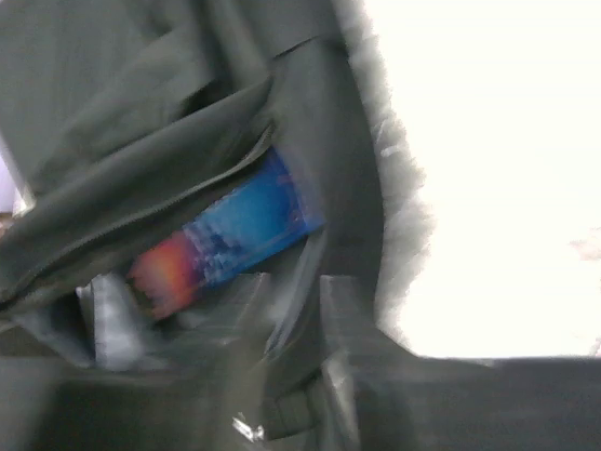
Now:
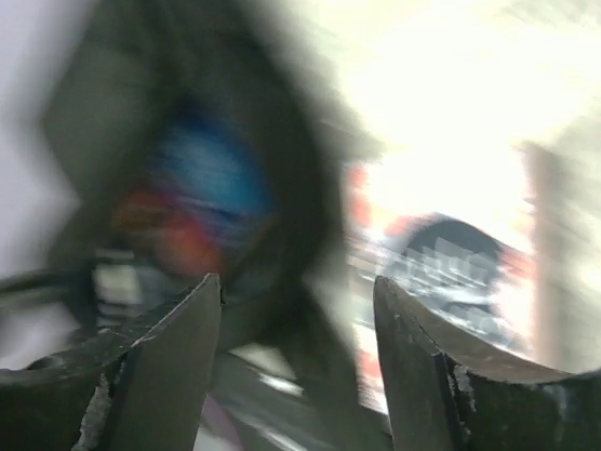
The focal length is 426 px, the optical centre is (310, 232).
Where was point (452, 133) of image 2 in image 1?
[531, 194]
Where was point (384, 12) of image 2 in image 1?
[473, 18]
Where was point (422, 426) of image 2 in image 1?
on the gripper
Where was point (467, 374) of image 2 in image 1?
on the gripper
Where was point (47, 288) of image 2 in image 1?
moved
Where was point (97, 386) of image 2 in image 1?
on the gripper
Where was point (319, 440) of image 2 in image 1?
out of view
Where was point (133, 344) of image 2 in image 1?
on the gripper
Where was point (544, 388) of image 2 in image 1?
on the gripper
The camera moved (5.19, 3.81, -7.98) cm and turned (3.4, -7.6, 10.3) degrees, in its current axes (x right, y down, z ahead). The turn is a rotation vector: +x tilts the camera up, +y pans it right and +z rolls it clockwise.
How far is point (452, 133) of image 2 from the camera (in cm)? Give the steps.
Same point in image 1: (531, 194)
Lens distortion: small
Without the rotation = (531, 194) rotated by (-3.4, 7.6, -10.3) degrees = (597, 170)
Disparity in x = 597 - 452 = 145 px
Pixels from centre = 597 - 310 = 287 px
Depth = (focal length * move right - pixels from centre * move ahead) / disparity = (426 * 5.19 - 287 * (-7.98)) / 145 = (2210.94 - (-2290.26)) / 145 = 4501.2 / 145 = 31.0 cm
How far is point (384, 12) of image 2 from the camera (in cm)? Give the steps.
Same point in image 1: (473, 18)
Lens distortion: small
Without the rotation = (473, 18) rotated by (-3.4, 7.6, -10.3) degrees = (494, 7)
Disparity in x = 494 - 384 = 110 px
Pixels from centre = 494 - 310 = 184 px
Depth = (focal length * move right - pixels from centre * move ahead) / disparity = (426 * 5.19 - 184 * (-7.98)) / 110 = (2210.94 - (-1468.32)) / 110 = 3679.26 / 110 = 33.4 cm
